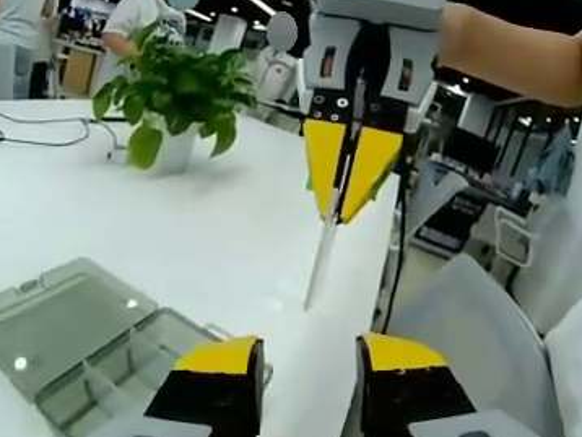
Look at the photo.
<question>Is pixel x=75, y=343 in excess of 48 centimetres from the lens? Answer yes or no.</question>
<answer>no</answer>
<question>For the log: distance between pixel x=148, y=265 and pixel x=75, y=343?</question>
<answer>approximately 18.2 centimetres</answer>
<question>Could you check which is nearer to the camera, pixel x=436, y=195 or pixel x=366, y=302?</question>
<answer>pixel x=366, y=302</answer>
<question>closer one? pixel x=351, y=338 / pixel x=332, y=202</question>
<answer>pixel x=332, y=202</answer>
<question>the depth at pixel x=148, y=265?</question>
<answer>approximately 40.7 centimetres</answer>
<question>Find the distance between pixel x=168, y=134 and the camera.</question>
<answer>approximately 64.5 centimetres</answer>
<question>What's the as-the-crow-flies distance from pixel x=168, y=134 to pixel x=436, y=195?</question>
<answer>approximately 115.6 centimetres</answer>
